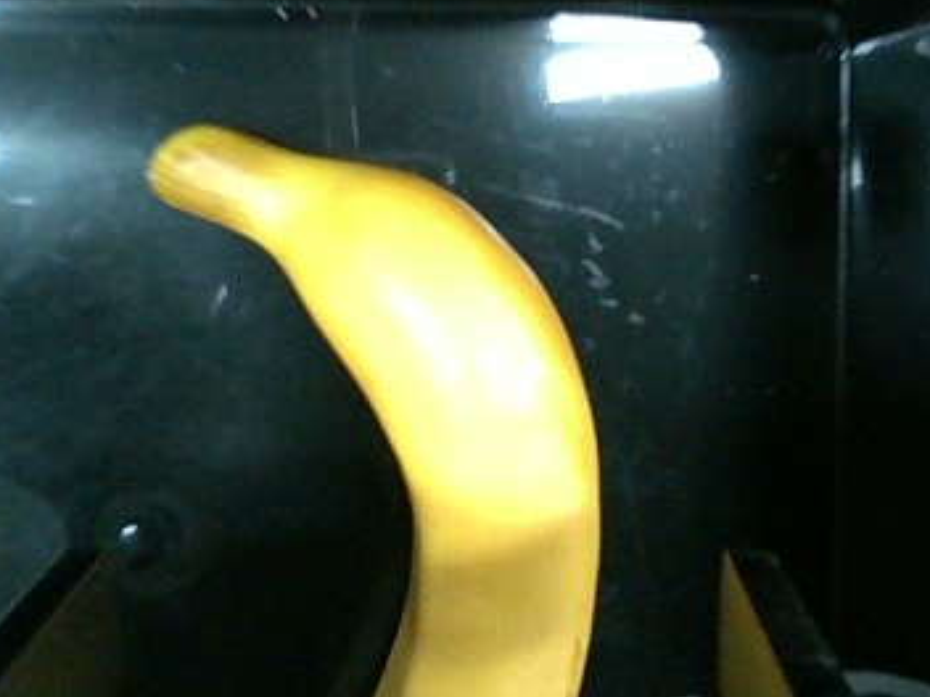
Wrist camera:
**Give the end-effector-frame move to the banana near [450, 336], all three parts.**
5 millimeters right, 42 millimeters up and 14 millimeters forward

